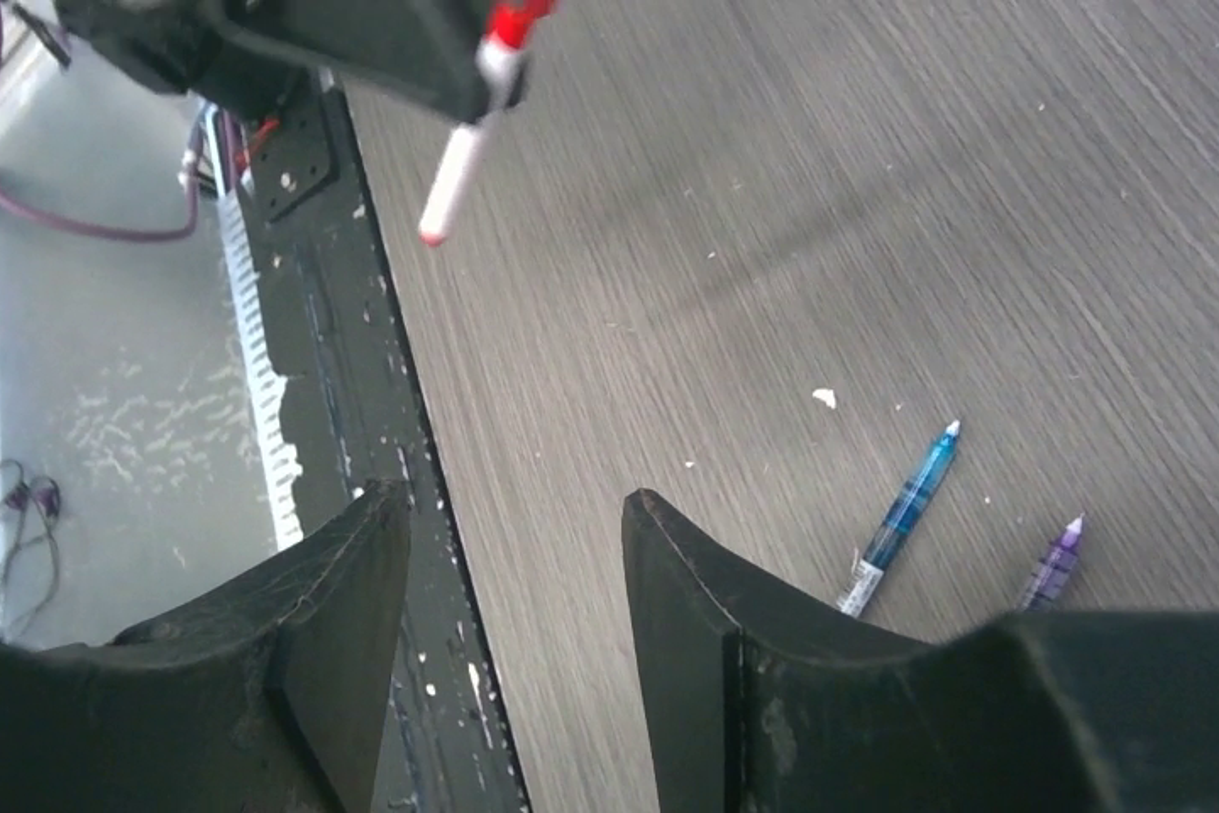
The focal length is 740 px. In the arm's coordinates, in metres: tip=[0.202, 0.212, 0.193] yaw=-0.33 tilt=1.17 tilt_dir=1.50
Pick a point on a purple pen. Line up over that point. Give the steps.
Purple pen: pixel (1062, 558)
Spot straight below the gripper: (743, 542)
Error right in the picture ≈ 0.108 m
Error up in the picture ≈ -0.009 m
Picture right, in the arm's axes = (cos(yaw), sin(yaw)) = (cos(-0.33), sin(-0.33)) = (0.946, -0.324)
Picture up, in the arm's axes = (-sin(yaw), cos(yaw)) = (0.324, 0.946)
Move = error right · picture right + error up · picture up = 0.108 · (0.946, -0.324) + (-0.009) · (0.324, 0.946) = (0.099, -0.044) m
Goal = tip + move = (0.202, 0.212) + (0.099, -0.044) = (0.301, 0.168) m
Length of the move = √(0.099² + (-0.044)²) = 0.108 m
Already lined up (within 0.02 m)? 0.108 ≥ 0.02, so no
